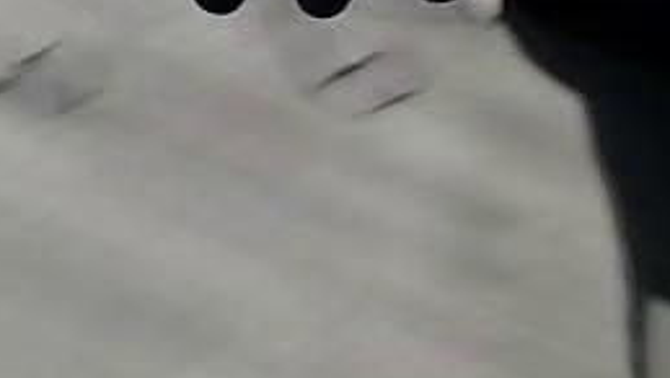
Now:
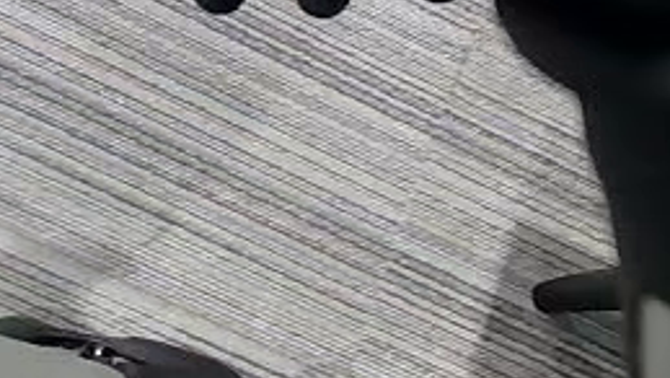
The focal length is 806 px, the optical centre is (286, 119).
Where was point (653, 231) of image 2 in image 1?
on the gripper
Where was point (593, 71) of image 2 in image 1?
on the gripper
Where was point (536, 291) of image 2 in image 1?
out of view
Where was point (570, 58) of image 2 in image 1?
on the gripper
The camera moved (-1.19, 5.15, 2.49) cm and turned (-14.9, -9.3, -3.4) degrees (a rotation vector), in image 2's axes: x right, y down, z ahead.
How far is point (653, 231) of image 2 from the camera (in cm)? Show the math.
Match in image 1: it moves with the camera, so can't triangulate
Depth ≈ 8.1 cm
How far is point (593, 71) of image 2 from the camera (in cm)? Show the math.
Match in image 1: it moves with the camera, so can't triangulate
Depth ≈ 7.2 cm
